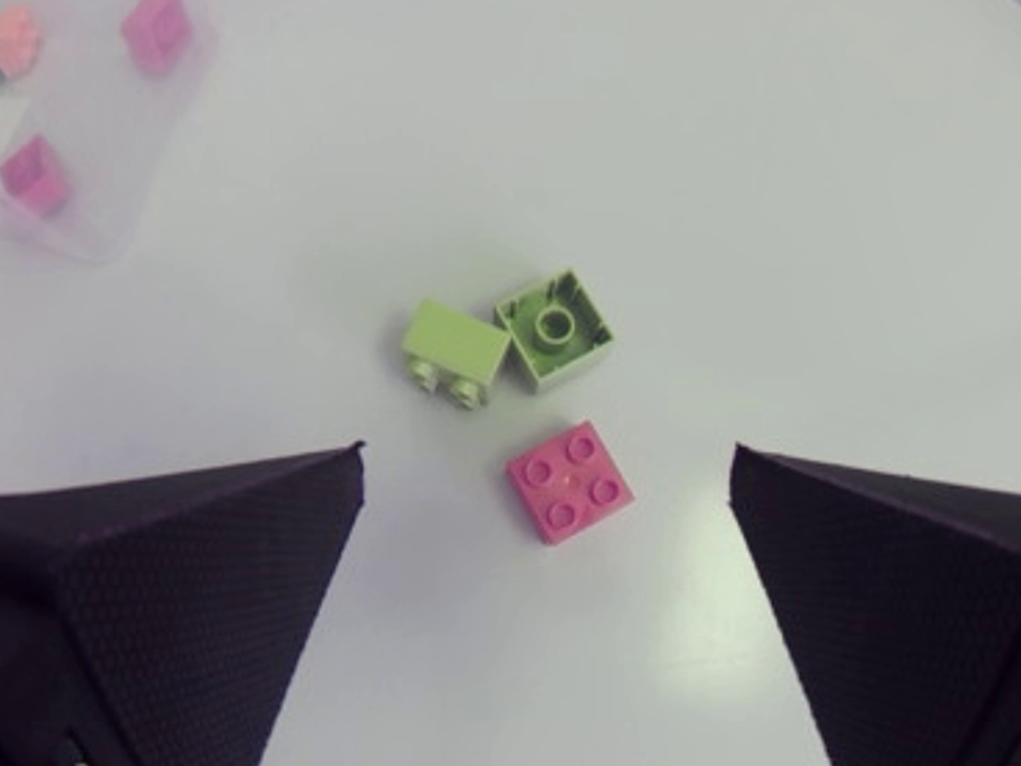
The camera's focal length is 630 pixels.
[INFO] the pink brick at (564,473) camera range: 7.9 in
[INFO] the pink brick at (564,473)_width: 1.3 in
